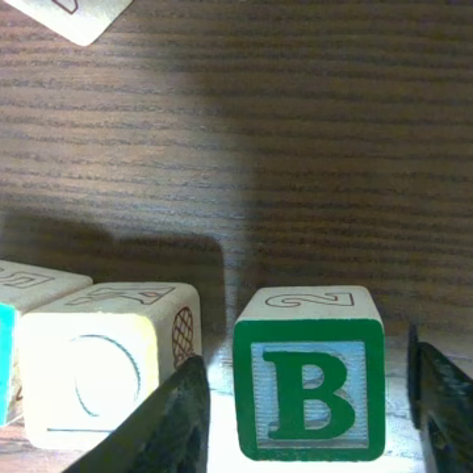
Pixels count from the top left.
A gripper sweeps horizontally across the image from the left edge to the right edge. Which does it pass first, the green-lettered stray cube at pixel <308, 329> or the pale yellow-faced cube at pixel <109, 340>? The pale yellow-faced cube.
If the green-lettered stray cube at pixel <308, 329> were shoved to the left across the picture, would it head toward the edge or the middle? The middle.
